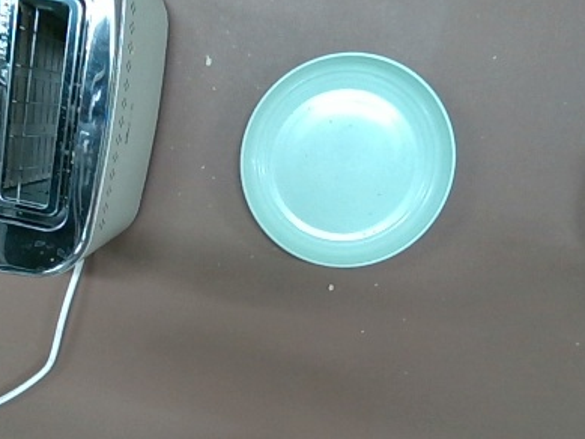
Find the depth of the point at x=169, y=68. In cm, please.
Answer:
56.4
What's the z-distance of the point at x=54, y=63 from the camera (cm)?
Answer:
43.5
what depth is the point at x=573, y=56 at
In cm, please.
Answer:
57.6
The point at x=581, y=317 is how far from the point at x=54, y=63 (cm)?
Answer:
55.1
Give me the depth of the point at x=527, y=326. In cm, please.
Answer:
61.9
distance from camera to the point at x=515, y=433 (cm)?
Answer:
63.9
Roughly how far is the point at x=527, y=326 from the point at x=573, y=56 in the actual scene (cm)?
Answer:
26.1
